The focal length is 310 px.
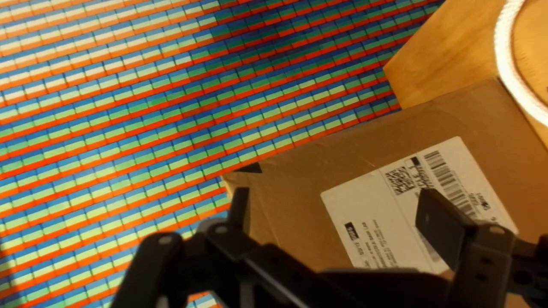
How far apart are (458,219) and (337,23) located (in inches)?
33.13

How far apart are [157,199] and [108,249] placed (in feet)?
0.480

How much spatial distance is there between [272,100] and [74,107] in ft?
1.549

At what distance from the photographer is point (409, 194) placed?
296 millimetres

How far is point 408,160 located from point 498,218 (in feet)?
0.329

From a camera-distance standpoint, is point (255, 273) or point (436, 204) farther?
point (436, 204)

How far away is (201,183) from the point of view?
2.383 ft

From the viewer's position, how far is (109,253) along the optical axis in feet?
2.250

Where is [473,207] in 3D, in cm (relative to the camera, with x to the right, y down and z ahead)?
(18.9, 5.0, 30.0)

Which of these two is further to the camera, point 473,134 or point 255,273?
point 473,134

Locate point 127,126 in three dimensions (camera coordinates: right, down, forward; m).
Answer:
(-0.348, -0.069, 0.742)

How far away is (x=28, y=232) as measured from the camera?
68.5 cm

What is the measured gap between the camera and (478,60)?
36.6cm

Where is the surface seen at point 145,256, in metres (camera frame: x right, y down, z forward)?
(-0.041, 0.032, 0.099)

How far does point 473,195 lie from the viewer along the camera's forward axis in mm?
304

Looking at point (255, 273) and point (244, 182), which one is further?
point (244, 182)

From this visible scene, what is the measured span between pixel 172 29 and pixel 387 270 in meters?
0.844

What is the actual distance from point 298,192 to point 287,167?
26 millimetres

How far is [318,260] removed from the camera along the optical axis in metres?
0.267

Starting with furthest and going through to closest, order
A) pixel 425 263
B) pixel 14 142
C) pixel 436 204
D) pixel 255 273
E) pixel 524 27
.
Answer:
pixel 14 142 > pixel 524 27 > pixel 425 263 > pixel 436 204 > pixel 255 273

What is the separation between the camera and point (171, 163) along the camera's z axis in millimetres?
730

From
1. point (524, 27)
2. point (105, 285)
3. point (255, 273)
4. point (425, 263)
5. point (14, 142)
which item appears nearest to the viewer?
point (255, 273)

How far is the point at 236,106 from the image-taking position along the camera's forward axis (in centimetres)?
77.7
